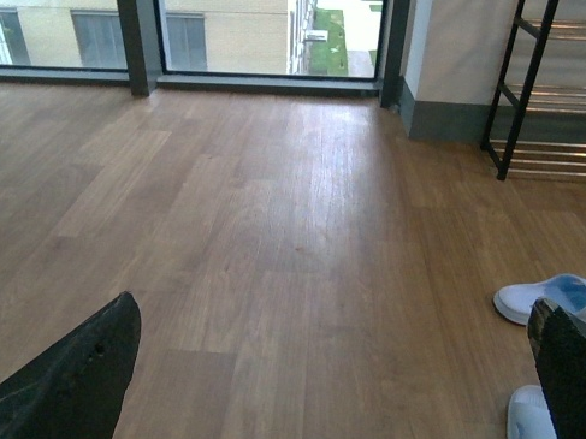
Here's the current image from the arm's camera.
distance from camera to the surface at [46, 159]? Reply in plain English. In this image, the depth of the surface at [46, 159] is roughly 1.23 m.
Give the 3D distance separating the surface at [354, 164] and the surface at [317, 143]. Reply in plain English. The Euclidean distance from the surface at [354, 164] to the surface at [317, 143] measures 0.15 m.
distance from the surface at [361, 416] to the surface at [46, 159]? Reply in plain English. The surface at [361, 416] and the surface at [46, 159] sit about 1.03 m from each other.
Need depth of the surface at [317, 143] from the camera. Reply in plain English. From where the picture was taken, the surface at [317, 143] is about 1.33 m away.
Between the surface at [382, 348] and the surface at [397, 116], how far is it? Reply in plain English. The distance from the surface at [397, 116] to the surface at [382, 348] is 0.96 m.
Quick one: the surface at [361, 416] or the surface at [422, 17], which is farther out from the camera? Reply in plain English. Seen from the camera, of the surface at [422, 17] and the surface at [361, 416] the further one is the surface at [422, 17].
